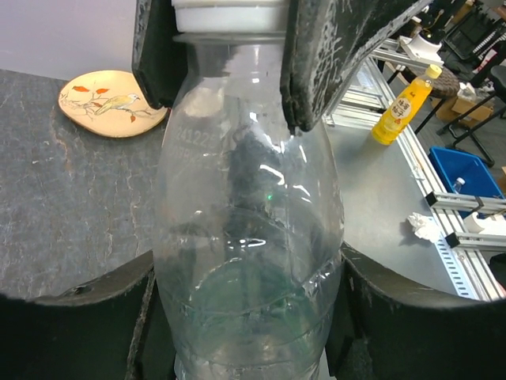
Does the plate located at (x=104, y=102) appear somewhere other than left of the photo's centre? no
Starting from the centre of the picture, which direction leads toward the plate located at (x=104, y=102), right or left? left
